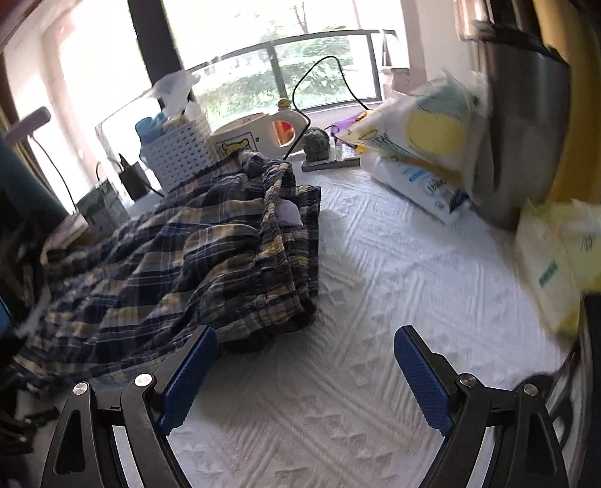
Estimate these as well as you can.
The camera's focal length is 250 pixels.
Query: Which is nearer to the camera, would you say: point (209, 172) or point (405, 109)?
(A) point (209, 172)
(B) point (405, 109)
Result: B
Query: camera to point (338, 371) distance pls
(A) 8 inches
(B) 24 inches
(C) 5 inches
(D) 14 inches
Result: C
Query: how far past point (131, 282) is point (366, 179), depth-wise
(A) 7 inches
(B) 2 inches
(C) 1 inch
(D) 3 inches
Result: D
